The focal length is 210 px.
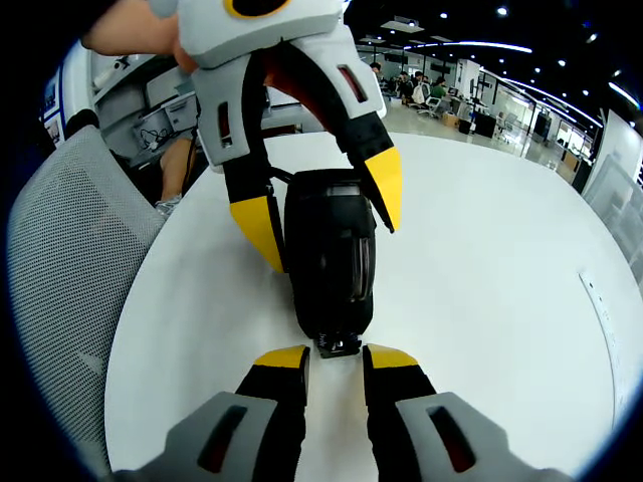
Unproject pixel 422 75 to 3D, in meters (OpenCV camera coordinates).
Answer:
(2.360, -4.318, 3.731)

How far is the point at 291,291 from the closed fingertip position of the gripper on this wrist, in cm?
5.1

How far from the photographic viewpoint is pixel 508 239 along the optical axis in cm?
18.3

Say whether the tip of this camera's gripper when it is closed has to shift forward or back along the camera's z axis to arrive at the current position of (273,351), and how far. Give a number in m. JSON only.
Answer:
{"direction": "back", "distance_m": 0.031}

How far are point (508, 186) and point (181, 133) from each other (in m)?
1.513

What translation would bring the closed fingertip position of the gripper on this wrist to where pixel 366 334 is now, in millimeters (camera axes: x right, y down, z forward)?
(20, -5, 3)

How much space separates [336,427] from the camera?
8.7 cm

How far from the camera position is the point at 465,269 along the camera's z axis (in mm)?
160

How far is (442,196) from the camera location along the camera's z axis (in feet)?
0.785

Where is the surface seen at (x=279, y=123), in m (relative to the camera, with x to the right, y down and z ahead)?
(-0.216, -0.539, 0.807)

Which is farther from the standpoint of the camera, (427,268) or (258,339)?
(427,268)

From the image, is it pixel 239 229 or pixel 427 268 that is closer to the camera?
pixel 427 268

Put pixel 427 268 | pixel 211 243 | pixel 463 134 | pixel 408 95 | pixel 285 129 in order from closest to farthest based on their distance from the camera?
1. pixel 427 268
2. pixel 211 243
3. pixel 285 129
4. pixel 463 134
5. pixel 408 95

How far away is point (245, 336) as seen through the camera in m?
0.128

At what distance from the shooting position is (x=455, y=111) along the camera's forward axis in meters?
3.266

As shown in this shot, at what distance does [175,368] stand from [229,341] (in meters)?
0.052

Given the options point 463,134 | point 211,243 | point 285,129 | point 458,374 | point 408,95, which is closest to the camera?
point 458,374

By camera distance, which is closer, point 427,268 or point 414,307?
point 414,307

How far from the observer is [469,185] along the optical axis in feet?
0.867

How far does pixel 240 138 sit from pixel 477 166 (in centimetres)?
41.7

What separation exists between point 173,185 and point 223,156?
30.25 inches

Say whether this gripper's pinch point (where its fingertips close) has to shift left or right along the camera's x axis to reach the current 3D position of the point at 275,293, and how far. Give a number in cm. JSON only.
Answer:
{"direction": "left", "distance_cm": 4.4}

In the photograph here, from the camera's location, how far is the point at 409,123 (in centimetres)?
325.6

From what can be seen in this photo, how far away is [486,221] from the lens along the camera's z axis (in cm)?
20.6

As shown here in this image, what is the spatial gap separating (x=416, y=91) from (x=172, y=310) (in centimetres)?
556.5

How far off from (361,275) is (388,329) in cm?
5.8

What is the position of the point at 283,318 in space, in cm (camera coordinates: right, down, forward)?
(-3.1, 5.0, 13.8)
